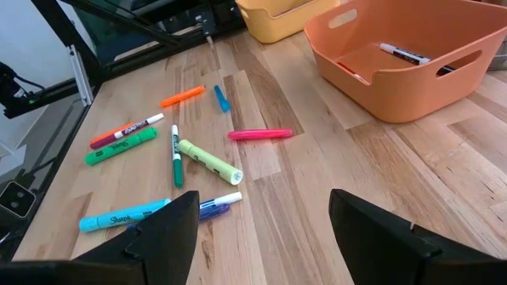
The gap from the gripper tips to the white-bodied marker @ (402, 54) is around 0.389 metres.
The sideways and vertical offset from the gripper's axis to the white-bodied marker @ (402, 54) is 0.218 metres to the right and 0.050 metres up.
